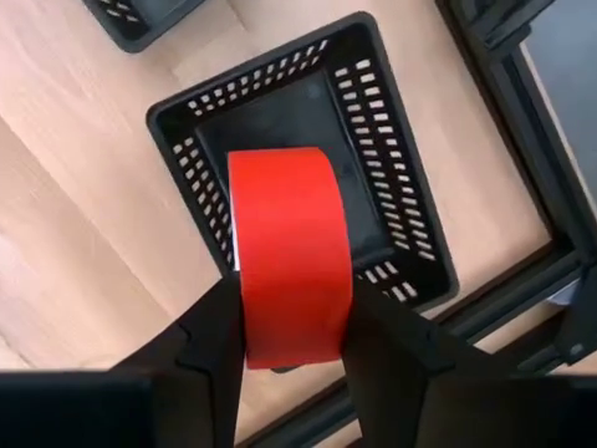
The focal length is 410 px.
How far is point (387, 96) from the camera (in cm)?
19.2
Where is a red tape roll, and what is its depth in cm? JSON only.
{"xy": [290, 225], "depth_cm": 8.8}
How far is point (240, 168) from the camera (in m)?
0.097
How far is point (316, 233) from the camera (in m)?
0.088
